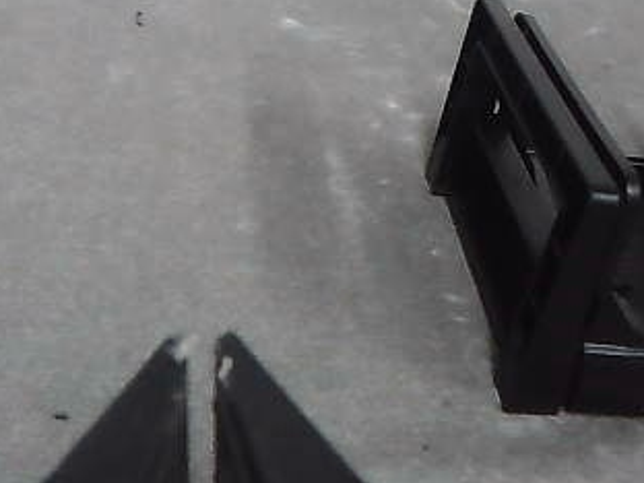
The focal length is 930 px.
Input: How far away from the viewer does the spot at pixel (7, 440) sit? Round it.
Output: 0.25 meters.
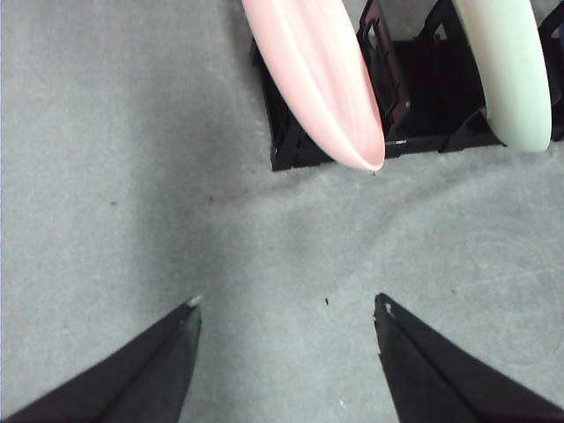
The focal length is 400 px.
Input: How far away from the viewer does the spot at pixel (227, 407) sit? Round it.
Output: 0.28 meters.
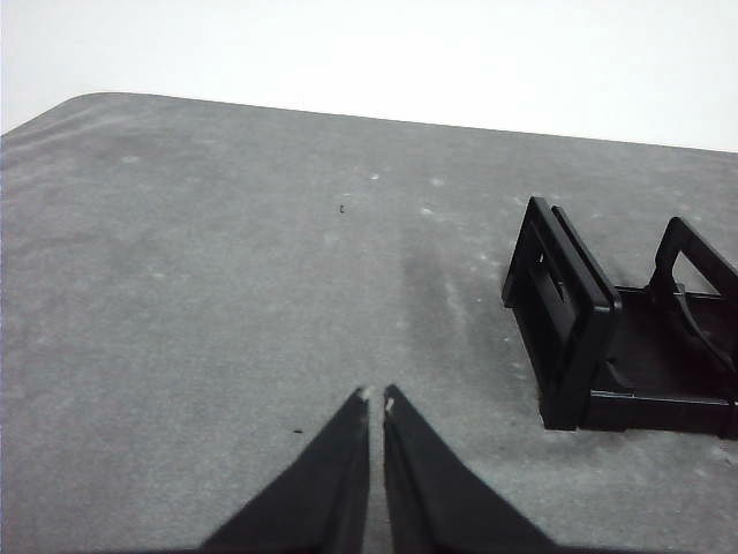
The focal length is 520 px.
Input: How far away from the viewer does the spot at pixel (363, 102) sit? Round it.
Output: 0.69 meters.
